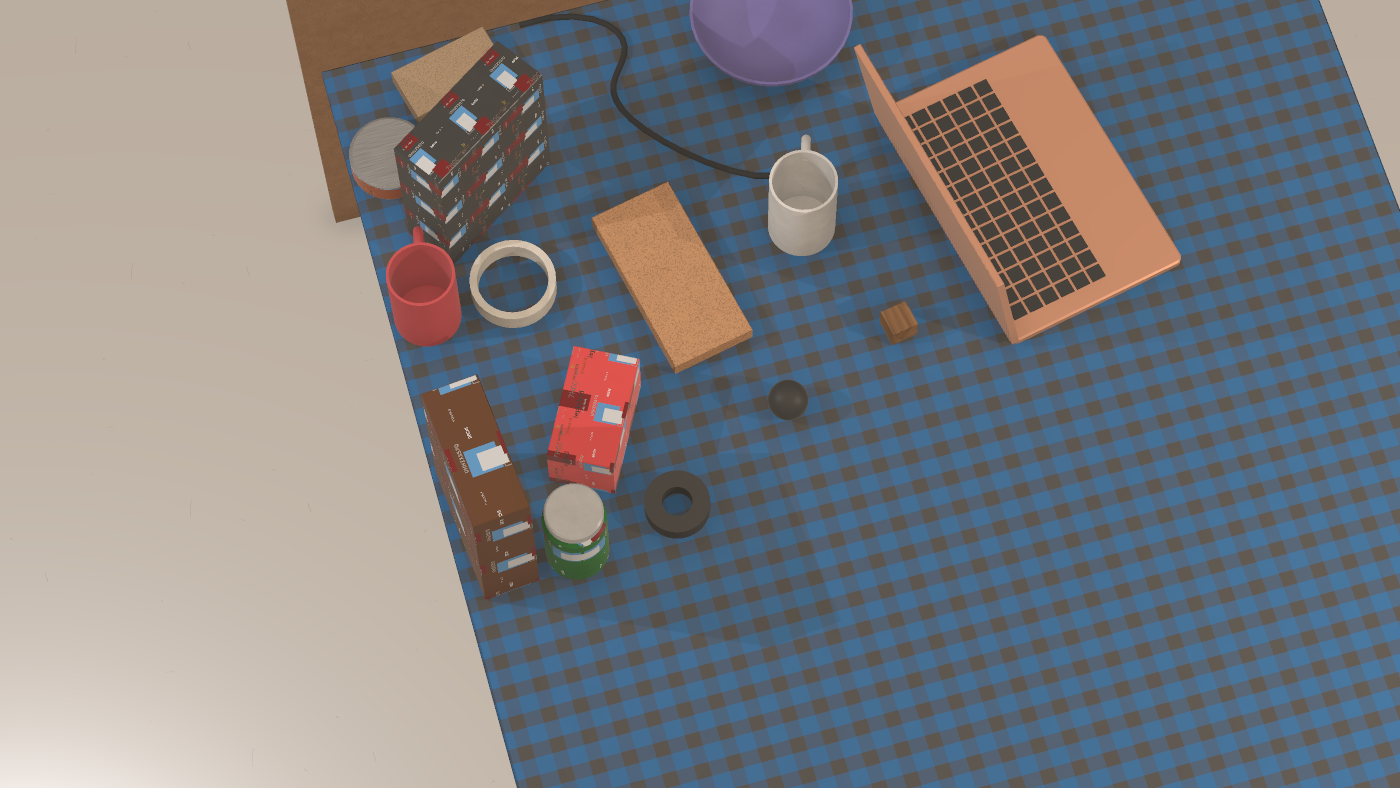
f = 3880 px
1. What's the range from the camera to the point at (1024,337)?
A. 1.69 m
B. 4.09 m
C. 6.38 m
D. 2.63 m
B.
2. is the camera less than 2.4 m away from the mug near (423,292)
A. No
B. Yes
A.
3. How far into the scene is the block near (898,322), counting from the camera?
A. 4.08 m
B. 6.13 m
A.
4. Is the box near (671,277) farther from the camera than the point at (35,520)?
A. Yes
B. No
B.
